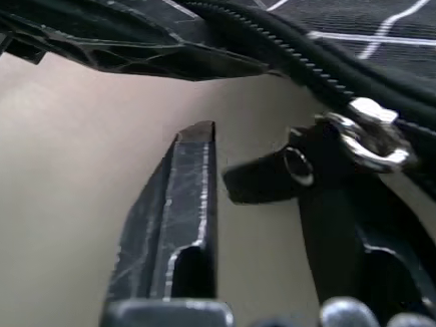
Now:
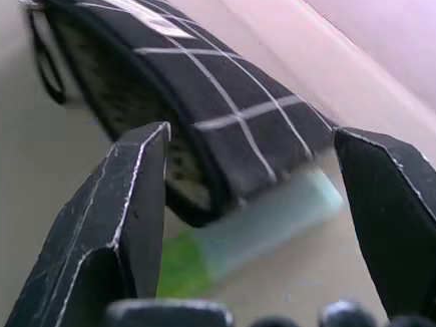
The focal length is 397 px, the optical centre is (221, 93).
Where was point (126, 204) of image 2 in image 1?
on the gripper
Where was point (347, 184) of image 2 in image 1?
on the gripper
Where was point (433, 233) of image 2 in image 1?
on the gripper
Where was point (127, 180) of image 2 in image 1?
on the gripper
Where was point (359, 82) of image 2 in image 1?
out of view
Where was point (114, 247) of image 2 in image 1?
on the gripper
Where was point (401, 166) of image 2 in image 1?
on the gripper
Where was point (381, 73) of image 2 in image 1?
out of view
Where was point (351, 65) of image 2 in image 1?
out of view
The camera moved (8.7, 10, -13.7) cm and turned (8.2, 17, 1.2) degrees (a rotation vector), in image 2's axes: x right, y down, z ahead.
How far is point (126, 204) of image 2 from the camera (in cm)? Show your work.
In image 1: it moves with the camera, so can't triangulate
Estimated depth: about 6.5 cm
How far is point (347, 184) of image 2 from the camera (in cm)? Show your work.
In image 1: it moves with the camera, so can't triangulate
Estimated depth: about 9.6 cm
